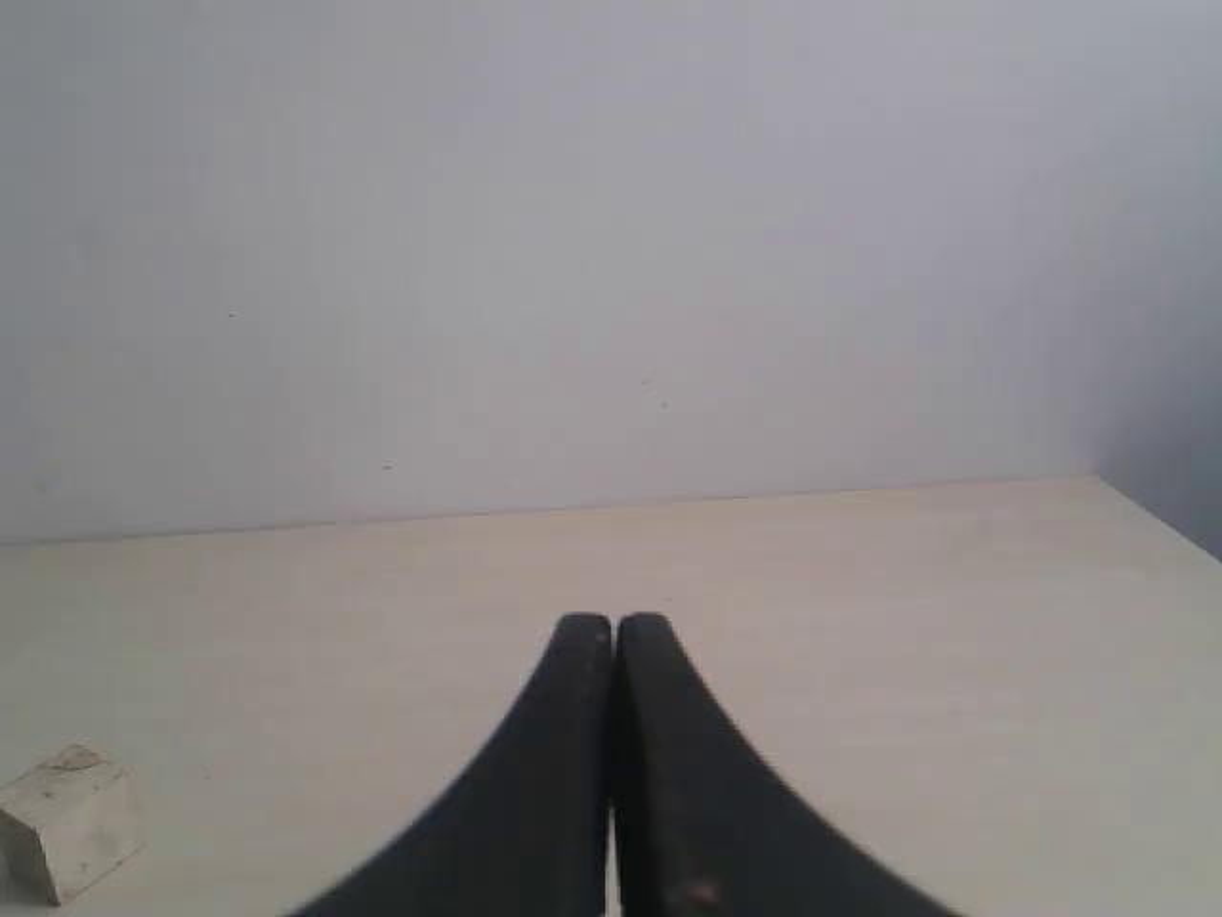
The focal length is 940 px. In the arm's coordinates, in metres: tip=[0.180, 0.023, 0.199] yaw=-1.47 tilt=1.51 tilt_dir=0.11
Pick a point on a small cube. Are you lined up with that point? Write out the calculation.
Small cube: pixel (69, 816)
Spot straight below the gripper: below the picture
Offset right in the picture ~ -0.224 m
Offset up in the picture ~ 0.184 m
Picture right, in the arm's axes = (cos(yaw), sin(yaw)) = (cos(-1.47), sin(-1.47)) = (0.101, -0.995)
Picture up, in the arm's axes = (-sin(yaw), cos(yaw)) = (0.995, 0.101)
Move = offset right * picture right + offset up * picture up = -0.224 * (0.101, -0.995) + 0.184 * (0.995, 0.101) = (0.160, 0.241) m
New position = tip + move = (0.180, 0.023) + (0.160, 0.241) = (0.340, 0.264) m
Length of the move = sqrt(0.160**2 + 0.241**2) = 0.289 m
Lined up (within 0.02 m)? 0.289 >= 0.02, so no
